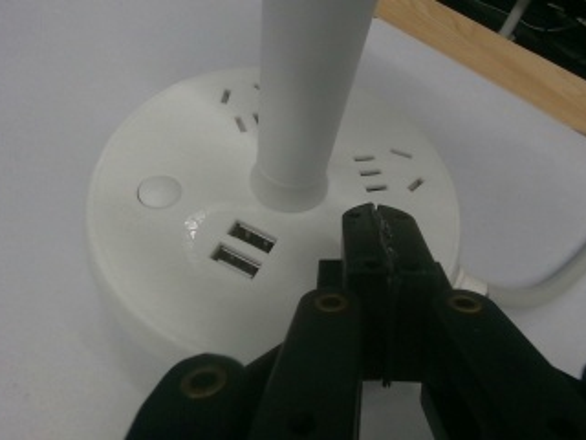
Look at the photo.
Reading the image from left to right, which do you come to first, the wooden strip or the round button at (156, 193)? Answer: the round button
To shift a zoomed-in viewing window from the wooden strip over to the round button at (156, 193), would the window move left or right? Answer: left
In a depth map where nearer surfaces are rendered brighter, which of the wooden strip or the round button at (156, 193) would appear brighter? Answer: the round button
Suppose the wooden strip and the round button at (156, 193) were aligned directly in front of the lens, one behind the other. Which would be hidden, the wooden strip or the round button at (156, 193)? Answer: the wooden strip
